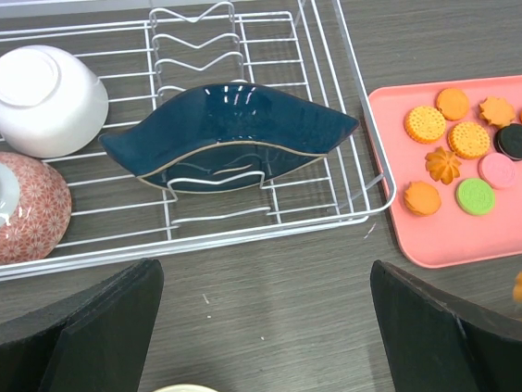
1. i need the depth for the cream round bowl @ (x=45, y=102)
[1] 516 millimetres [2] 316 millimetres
2
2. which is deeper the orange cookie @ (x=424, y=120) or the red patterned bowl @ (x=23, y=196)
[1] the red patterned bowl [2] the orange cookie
2
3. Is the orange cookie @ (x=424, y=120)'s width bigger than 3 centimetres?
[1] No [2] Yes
2
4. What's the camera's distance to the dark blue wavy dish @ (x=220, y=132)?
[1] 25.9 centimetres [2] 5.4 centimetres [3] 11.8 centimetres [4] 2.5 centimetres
1
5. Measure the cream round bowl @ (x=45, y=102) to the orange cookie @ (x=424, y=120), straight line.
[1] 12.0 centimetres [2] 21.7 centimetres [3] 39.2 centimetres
3
